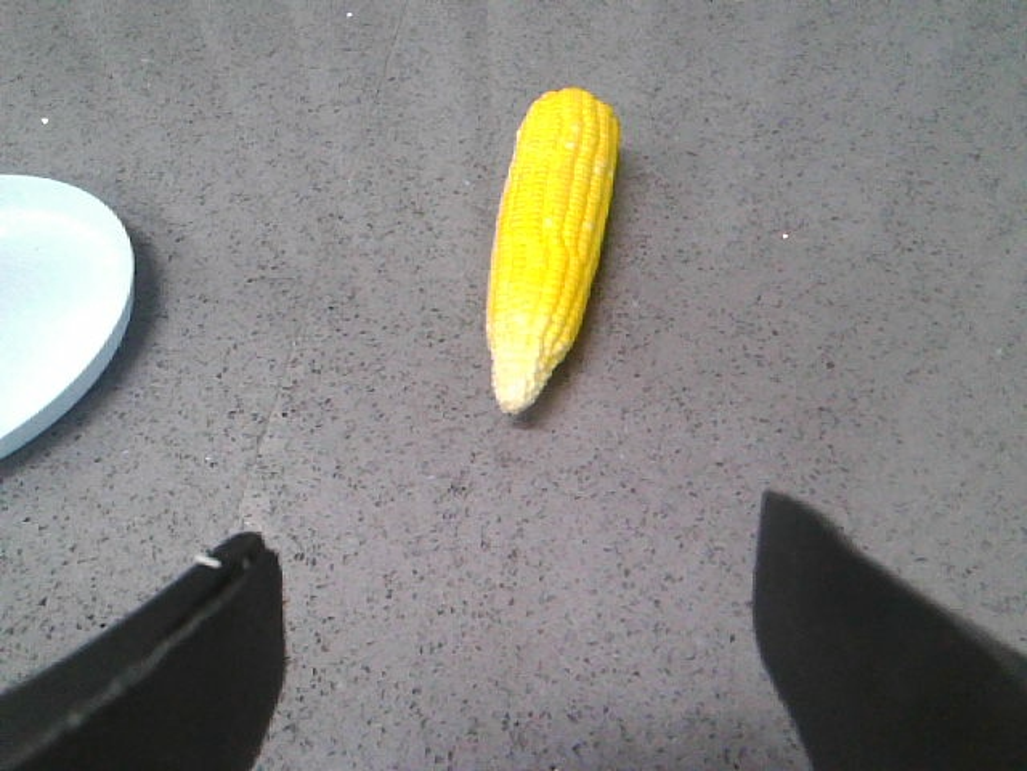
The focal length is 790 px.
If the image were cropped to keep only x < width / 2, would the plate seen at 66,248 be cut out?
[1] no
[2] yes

1

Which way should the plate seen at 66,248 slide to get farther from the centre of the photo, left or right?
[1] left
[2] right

1

